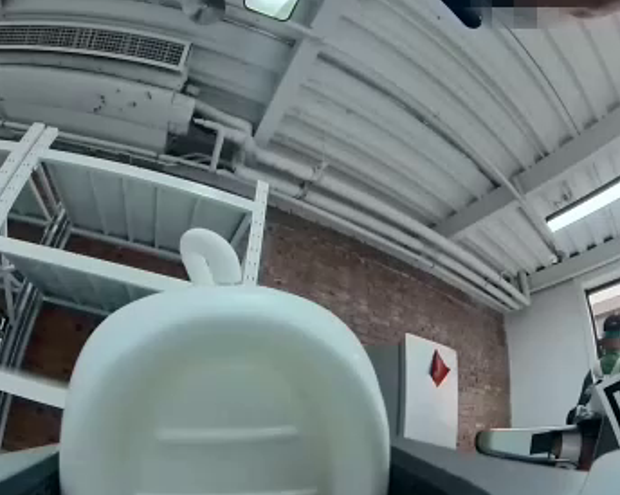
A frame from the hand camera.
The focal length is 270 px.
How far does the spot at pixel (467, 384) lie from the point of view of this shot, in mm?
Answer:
approximately 2452 mm
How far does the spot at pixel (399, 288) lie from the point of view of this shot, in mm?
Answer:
approximately 2350 mm
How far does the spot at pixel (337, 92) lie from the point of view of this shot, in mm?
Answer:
approximately 1655 mm
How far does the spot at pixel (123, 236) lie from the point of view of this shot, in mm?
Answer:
approximately 1196 mm
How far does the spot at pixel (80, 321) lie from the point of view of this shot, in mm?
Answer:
approximately 928 mm
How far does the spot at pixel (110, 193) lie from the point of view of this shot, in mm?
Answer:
approximately 922 mm
